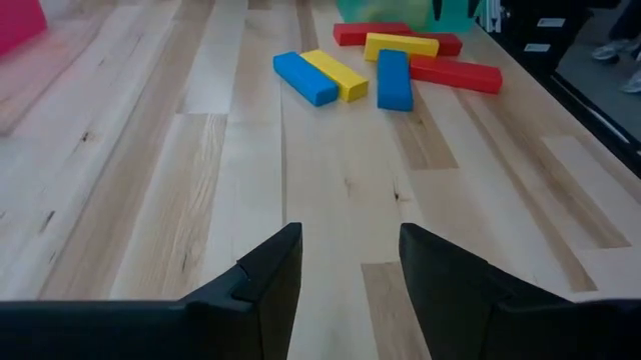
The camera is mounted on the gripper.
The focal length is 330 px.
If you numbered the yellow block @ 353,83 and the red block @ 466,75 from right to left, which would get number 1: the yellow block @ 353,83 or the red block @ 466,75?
the red block
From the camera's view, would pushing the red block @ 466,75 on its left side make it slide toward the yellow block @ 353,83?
no
